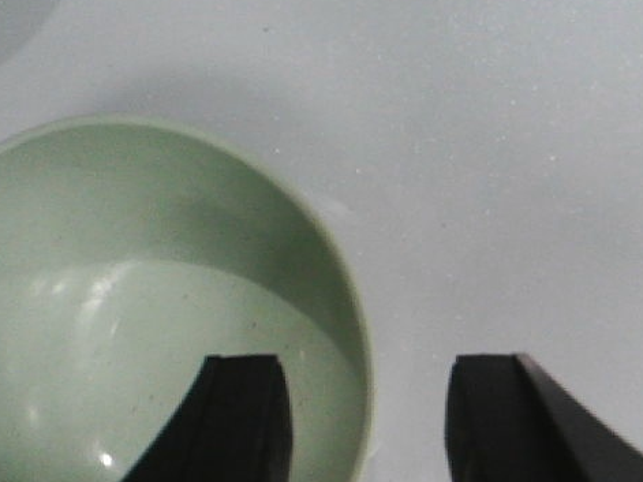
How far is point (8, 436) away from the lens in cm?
20.1

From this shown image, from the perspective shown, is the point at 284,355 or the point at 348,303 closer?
the point at 348,303

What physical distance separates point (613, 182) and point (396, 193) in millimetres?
66

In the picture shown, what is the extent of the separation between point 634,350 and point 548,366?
25 mm

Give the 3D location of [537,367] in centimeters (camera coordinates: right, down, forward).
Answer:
(3.3, 1.9, 10.1)

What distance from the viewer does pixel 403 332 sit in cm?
21.1

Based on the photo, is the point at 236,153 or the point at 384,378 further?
the point at 384,378

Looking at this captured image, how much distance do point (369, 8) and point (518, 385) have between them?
0.152m

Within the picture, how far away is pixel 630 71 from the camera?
200 mm

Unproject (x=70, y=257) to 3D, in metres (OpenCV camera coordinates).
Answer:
(-0.073, 0.005, 0.202)

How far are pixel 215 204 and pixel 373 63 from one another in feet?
0.238

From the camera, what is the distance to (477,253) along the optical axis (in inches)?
8.16

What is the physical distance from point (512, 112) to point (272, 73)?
0.079 m

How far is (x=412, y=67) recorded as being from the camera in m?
0.213

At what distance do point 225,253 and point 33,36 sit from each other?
11.2 cm

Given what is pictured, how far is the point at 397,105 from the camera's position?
21.3cm

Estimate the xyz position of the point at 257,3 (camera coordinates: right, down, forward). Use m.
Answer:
(-0.021, -0.079, 0.223)

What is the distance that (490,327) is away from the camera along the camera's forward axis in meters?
0.206

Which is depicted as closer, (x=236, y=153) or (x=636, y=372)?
(x=236, y=153)

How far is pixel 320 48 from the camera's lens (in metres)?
0.219

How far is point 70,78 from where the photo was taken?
0.237 metres
